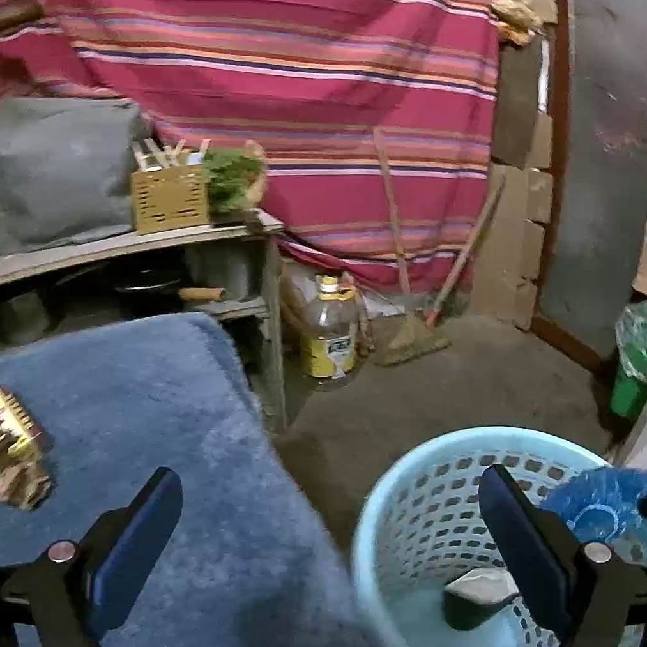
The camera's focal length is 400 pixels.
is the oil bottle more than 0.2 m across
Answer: no
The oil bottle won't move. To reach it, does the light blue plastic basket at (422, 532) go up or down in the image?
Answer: up
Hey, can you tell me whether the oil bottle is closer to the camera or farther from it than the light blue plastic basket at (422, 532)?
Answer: farther
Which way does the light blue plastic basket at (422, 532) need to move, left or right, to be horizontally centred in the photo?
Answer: left
